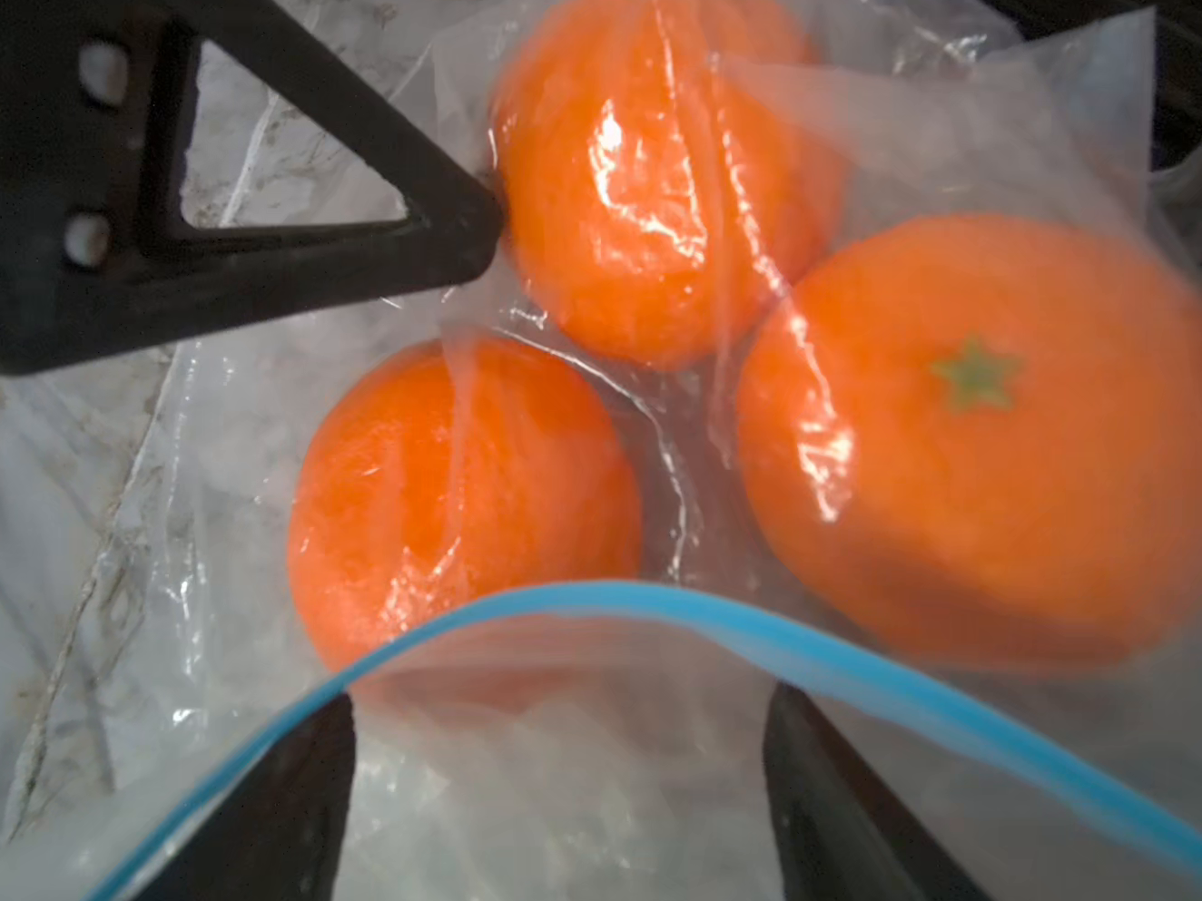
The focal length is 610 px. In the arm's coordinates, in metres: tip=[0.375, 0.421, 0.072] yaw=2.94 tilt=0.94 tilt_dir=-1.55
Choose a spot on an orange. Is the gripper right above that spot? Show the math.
Orange: at (672, 195)
Where the gripper would land: (623, 710)
Error right in the picture ≈ 0.025 m
Error up in the picture ≈ 0.080 m
Picture right, in the arm's axes = (cos(yaw), sin(yaw)) = (cos(2.94), sin(2.94)) = (-0.980, 0.200)
Picture up, in the arm's axes = (-sin(yaw), cos(yaw)) = (-0.200, -0.980)
Move = error right * picture right + error up * picture up = 0.025 * (-0.980, 0.200) + 0.080 * (-0.200, -0.980) = (-0.041, -0.073) m
New position = tip + move = (0.375, 0.421) + (-0.041, -0.073) = (0.334, 0.348) m
Length of the move = sqrt((-0.041)^2 + (-0.073)^2) = 0.084 m
Lined up (within 0.02 m)? 0.084 >= 0.02, so no
